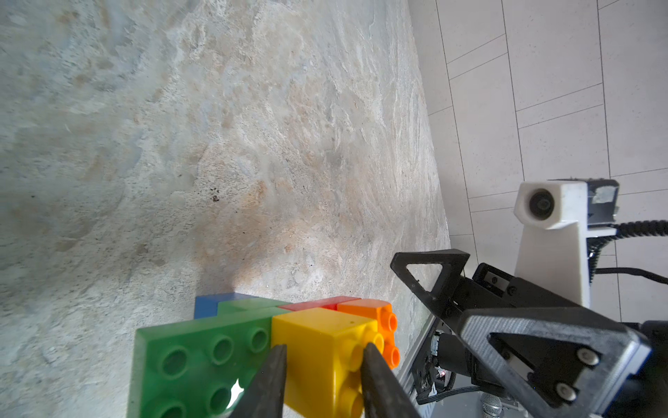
Which way, left or right in the camera view, would the yellow brick located at [325, 337] need to slide to close the horizontal gap with the small green brick located at [191, 359]?
Answer: Left
Is pulling the yellow brick located at [325, 337] to the right in the photo a way to move it away from the small green brick located at [191, 359]?
Answer: Yes
